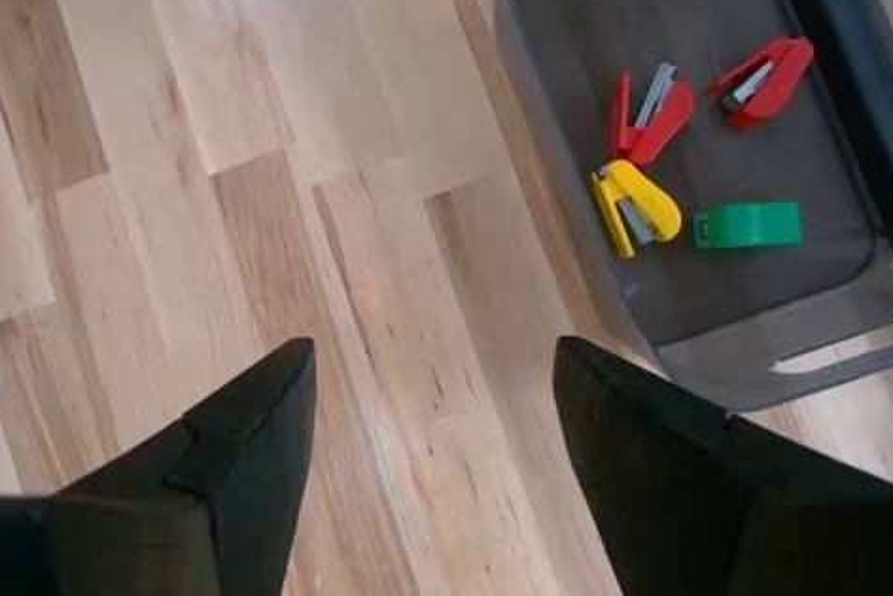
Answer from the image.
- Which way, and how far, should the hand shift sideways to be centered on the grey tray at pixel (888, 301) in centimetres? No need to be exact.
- 20 centimetres right
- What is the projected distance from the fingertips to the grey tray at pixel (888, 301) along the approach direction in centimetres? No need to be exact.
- 14 centimetres
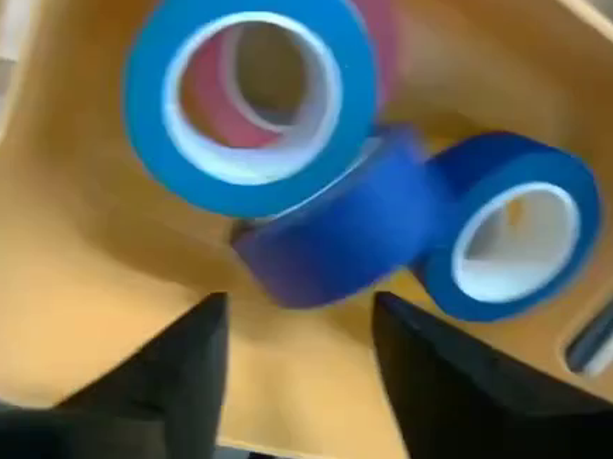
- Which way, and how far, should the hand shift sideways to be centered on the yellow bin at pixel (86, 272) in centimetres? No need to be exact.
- 7 centimetres left
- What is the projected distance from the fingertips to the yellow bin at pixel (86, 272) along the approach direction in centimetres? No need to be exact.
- 4 centimetres
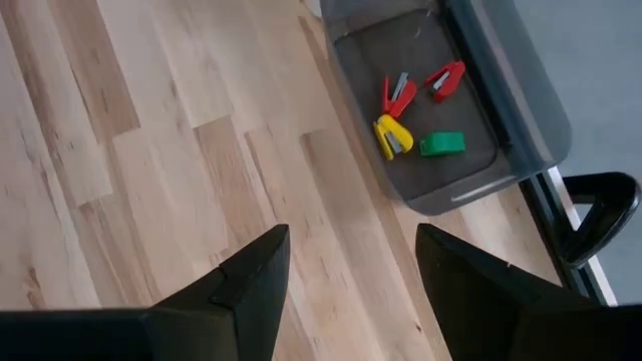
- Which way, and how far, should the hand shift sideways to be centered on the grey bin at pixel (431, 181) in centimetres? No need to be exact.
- 9 centimetres right
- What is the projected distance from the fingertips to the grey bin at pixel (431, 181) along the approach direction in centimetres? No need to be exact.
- 19 centimetres
